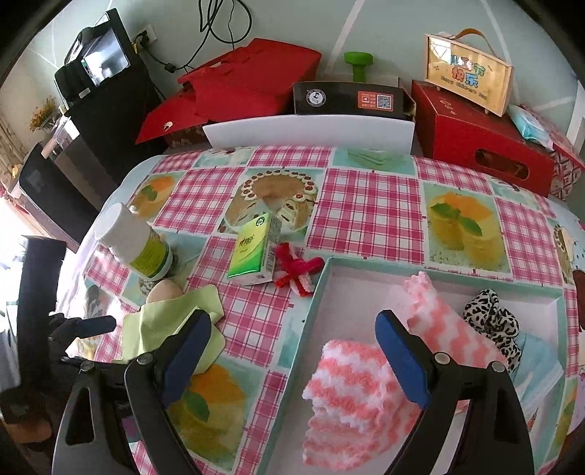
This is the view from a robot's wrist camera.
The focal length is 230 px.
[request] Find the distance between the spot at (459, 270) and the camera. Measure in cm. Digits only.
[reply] 18.0
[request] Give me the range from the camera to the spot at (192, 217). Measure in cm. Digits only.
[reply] 29.3
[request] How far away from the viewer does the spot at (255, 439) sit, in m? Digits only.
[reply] 0.140
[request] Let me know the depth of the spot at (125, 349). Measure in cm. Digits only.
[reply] 20.4
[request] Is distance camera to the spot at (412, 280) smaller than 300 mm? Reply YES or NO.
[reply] YES
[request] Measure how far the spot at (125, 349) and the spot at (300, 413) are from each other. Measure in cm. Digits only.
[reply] 22.4
